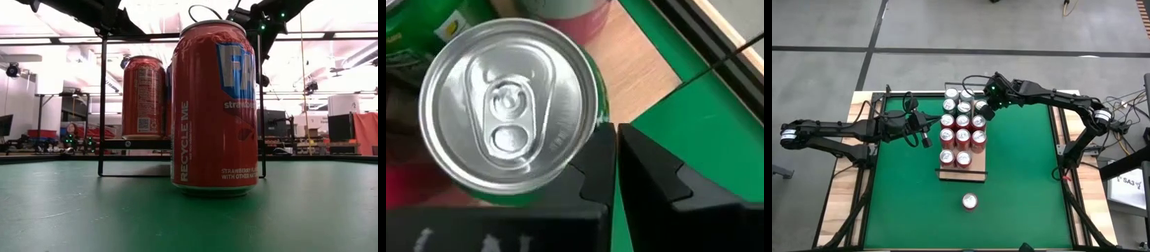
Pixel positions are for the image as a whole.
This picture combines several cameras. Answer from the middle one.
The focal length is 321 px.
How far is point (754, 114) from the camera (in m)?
0.275
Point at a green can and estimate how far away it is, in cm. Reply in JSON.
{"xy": [511, 111], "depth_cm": 10.2}
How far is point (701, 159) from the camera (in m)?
0.264
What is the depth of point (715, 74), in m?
0.281
